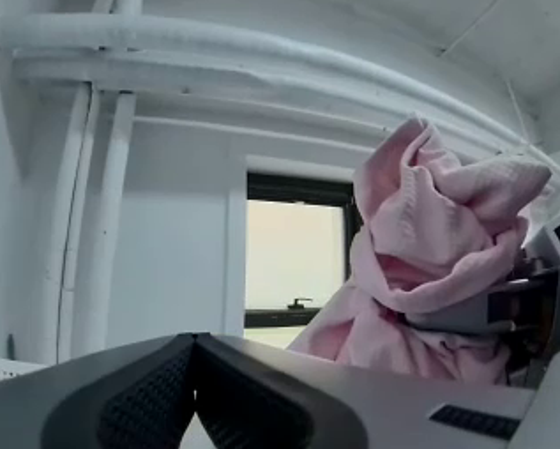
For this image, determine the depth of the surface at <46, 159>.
3.0 feet
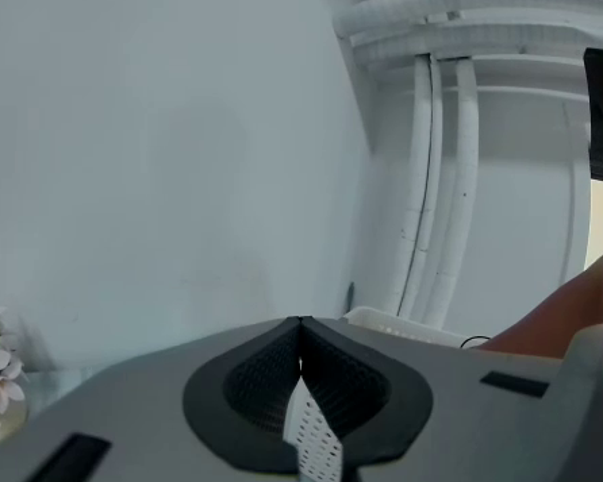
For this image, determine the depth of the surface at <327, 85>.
2.2 feet
